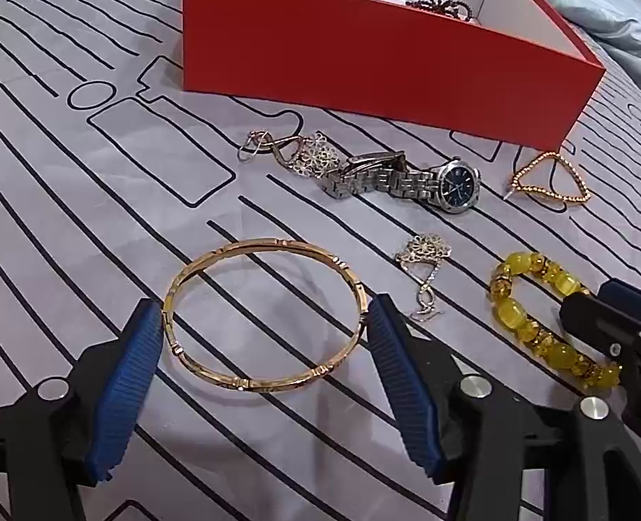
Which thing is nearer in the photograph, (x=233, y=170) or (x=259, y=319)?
(x=259, y=319)

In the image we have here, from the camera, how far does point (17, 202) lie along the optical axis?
0.146 metres

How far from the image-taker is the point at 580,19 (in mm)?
420

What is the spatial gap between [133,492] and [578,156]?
297 millimetres

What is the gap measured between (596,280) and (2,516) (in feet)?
0.880

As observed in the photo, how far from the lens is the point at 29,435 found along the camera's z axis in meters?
0.055

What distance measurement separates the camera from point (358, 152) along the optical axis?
0.663ft

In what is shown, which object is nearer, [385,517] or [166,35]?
[385,517]

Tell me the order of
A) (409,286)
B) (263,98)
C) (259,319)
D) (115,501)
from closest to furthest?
(115,501), (259,319), (409,286), (263,98)

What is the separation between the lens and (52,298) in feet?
0.435

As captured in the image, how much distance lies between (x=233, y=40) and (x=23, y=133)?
11.3cm

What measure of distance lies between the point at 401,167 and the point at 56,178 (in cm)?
15.4

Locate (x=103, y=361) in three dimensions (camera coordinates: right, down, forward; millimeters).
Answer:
(-43, 22, 78)

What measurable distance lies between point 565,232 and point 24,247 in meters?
0.254

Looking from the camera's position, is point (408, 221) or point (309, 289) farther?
point (408, 221)

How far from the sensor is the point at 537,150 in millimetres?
235

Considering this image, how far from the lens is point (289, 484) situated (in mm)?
121

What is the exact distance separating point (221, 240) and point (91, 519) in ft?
0.370

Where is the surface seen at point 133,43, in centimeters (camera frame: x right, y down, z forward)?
(-11.0, -12.8, 21.6)

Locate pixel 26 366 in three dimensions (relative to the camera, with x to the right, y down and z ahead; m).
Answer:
(-0.097, 0.040, 0.118)

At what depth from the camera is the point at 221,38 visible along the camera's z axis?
0.574ft

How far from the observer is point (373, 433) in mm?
136

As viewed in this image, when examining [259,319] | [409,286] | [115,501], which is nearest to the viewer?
[115,501]
